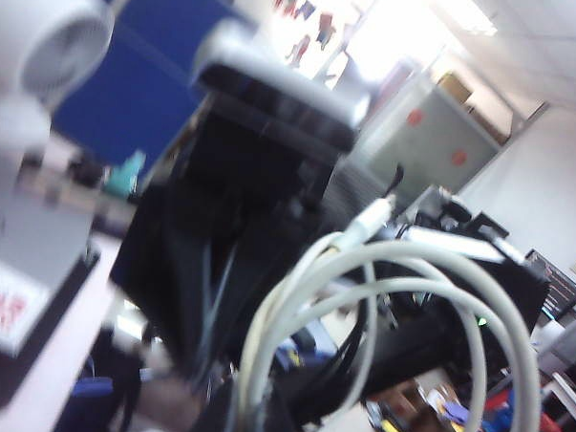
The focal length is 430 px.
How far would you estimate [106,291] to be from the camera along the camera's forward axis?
24.42 inches

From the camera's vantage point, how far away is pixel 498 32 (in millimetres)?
4371

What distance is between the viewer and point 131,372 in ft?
3.252

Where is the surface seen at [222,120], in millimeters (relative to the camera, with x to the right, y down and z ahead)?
(-28, -40, 181)

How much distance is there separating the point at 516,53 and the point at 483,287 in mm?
5272

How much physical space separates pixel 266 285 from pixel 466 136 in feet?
18.616

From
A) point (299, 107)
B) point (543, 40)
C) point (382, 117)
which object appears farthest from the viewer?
point (382, 117)

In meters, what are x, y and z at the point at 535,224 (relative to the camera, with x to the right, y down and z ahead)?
(2.574, 0.084, 4.514)

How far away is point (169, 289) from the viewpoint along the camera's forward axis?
7.27 inches

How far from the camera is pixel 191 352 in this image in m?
0.154

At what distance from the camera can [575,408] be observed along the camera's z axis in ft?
8.444

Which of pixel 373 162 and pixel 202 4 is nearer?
pixel 202 4

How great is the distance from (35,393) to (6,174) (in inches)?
14.28

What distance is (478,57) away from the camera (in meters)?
5.121

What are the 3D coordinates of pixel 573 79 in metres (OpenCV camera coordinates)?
(2.807, -1.339, 4.247)

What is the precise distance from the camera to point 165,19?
2.356 m

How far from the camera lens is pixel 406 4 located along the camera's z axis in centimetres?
462.1

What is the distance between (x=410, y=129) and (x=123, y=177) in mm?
4807

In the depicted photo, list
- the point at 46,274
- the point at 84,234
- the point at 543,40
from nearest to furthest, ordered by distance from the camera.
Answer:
the point at 46,274, the point at 84,234, the point at 543,40

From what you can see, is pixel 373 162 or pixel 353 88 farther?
pixel 373 162

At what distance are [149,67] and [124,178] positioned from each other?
189.7 cm

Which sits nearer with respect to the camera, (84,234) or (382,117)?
(84,234)

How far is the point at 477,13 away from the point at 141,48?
3.417 m
